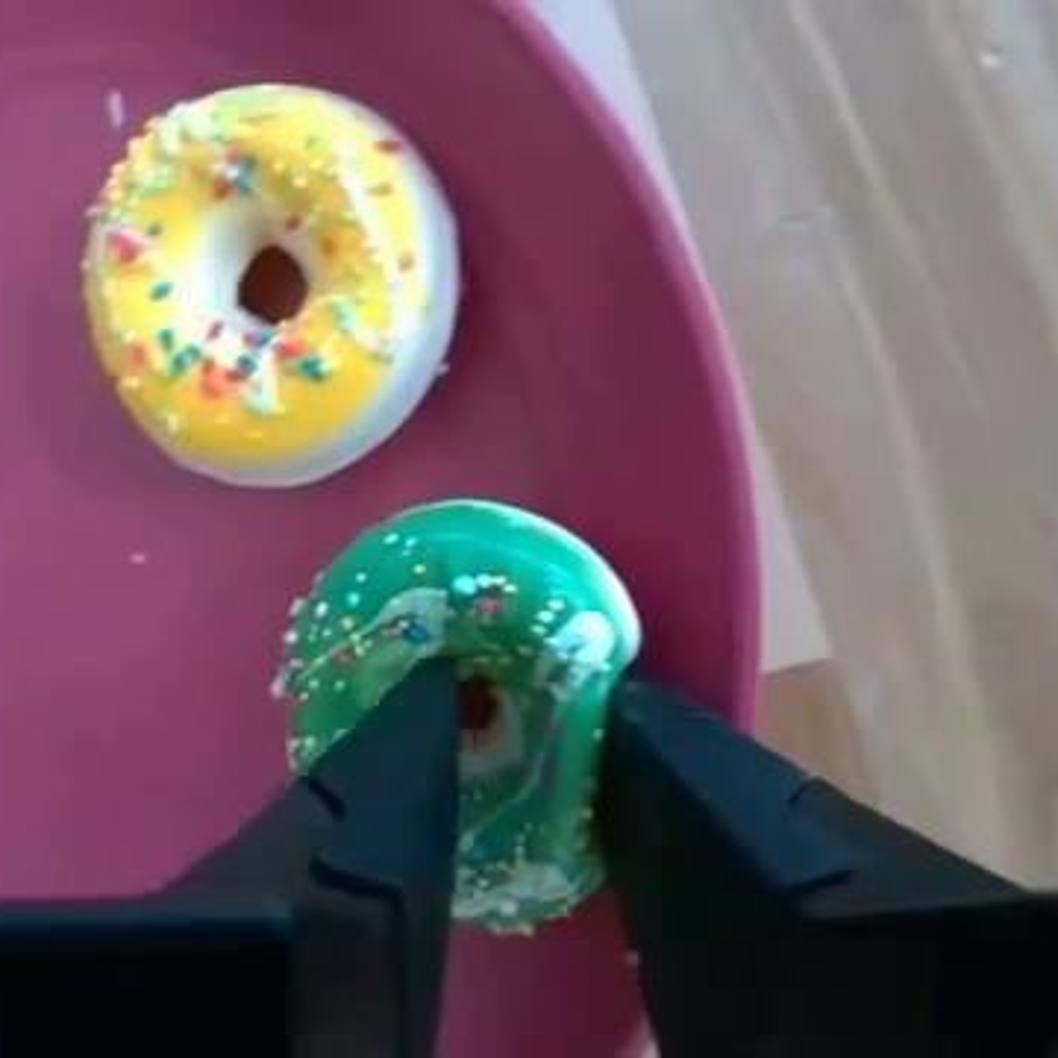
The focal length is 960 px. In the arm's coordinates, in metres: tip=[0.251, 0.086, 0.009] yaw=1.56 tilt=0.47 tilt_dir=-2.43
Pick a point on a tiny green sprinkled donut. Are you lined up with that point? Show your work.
Tiny green sprinkled donut: at (468, 665)
Spot straight below the gripper: (527, 696)
Offset right in the image: about -0.004 m
Offset up in the image: about 0.005 m
Image right, in the arm's axes = (cos(yaw), sin(yaw)) = (cos(1.56), sin(1.56)) = (0.011, 1.000)
Image up, in the arm's axes = (-sin(yaw), cos(yaw)) = (-1.000, 0.011)
Move = offset right * image right + offset up * image up = -0.004 * (0.011, 1.000) + 0.005 * (-1.000, 0.011) = (-0.005, -0.004) m
Goal = tip + move = (0.251, 0.086) + (-0.005, -0.004) = (0.246, 0.082) m
Distance to move = sqrt((-0.005)^2 + (-0.004)^2) = 0.006 m
Lined up (within 0.02 m)? 0.006 < 0.02, so yes
